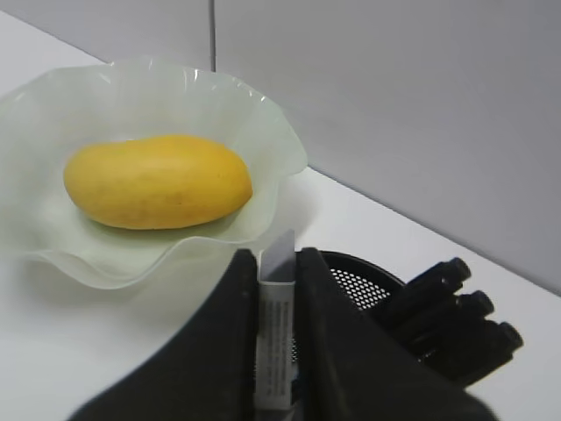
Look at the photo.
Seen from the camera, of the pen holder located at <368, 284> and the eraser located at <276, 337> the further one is the pen holder.
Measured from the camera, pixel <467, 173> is 27.9 centimetres away.
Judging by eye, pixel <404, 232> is 31.1 centimetres from the camera.
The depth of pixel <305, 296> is 9.6 centimetres.
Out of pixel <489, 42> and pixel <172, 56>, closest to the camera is pixel <489, 42>.
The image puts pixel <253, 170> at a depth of 30.9 centimetres.
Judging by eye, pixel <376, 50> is 27.1 centimetres from the camera.
